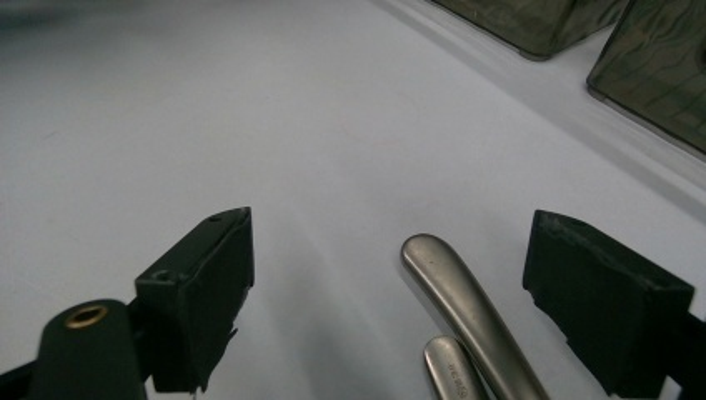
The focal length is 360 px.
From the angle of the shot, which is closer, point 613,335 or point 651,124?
point 613,335

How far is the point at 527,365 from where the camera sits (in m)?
0.105

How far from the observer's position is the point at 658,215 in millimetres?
135

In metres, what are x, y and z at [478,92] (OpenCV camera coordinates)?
(0.063, -0.054, 0.181)

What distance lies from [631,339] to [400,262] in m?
0.074

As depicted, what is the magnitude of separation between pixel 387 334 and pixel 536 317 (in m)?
0.048

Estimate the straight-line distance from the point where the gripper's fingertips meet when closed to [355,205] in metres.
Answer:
0.034

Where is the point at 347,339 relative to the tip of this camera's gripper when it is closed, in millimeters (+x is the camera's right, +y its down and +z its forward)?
(-11, 38, 2)

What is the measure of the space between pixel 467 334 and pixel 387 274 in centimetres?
3.2

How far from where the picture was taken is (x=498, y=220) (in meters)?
0.137

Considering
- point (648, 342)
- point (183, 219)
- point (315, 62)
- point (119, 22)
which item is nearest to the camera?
point (648, 342)

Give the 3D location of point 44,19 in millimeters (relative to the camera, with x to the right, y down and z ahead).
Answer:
(-215, -126, 251)

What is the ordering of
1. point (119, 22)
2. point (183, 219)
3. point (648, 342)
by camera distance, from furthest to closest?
1. point (119, 22)
2. point (183, 219)
3. point (648, 342)

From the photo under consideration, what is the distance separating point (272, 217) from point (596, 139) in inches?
5.72

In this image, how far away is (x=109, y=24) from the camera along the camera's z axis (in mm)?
243

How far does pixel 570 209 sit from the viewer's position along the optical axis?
139mm

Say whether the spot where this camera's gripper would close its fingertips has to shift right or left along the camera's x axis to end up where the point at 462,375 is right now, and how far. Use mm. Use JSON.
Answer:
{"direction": "right", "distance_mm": 23}

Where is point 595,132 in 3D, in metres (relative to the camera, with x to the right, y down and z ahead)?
(0.109, -0.030, 0.162)

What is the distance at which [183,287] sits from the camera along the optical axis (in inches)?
2.33

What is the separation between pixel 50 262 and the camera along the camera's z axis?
0.137 m

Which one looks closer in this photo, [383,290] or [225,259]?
[225,259]

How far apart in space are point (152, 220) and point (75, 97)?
109 millimetres

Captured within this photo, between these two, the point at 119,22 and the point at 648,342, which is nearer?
the point at 648,342

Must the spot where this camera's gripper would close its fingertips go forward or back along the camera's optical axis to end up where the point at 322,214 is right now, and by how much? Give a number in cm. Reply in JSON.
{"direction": "forward", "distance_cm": 3.1}

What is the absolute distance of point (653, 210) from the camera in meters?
0.137

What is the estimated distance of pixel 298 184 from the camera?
0.153m

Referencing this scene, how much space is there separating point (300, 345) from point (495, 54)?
0.592 ft
